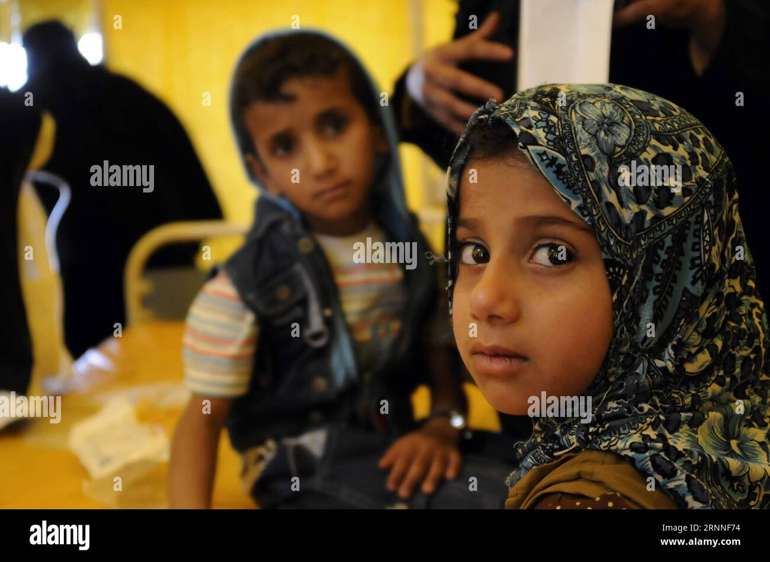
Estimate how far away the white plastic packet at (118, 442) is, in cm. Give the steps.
Endpoints: (90, 477), (161, 427)
True size ≈ 12.1 cm
Size in the image = sqrt((161 - 90)^2 + (477 - 427)^2) = 87 px
Focal length ≈ 760 px
Depth = focal length * true size / size in the image = 760 * 12.1 / 87 = 105.7 cm
